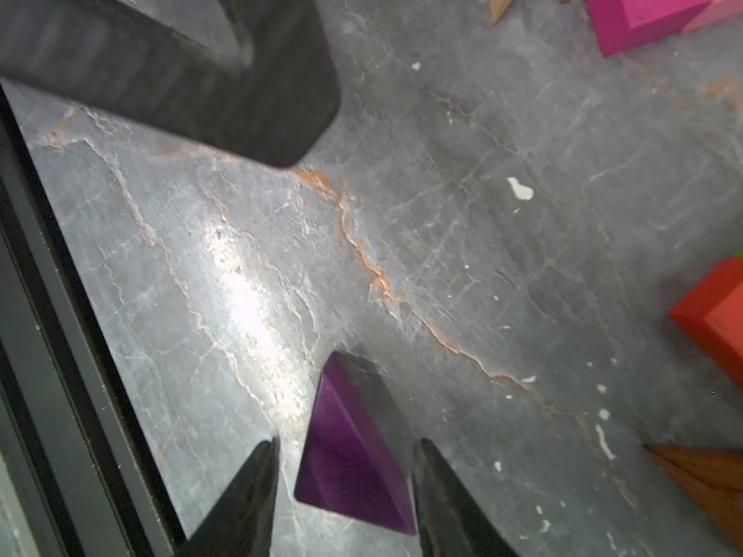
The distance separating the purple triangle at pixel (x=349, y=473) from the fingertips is 0.009 m.
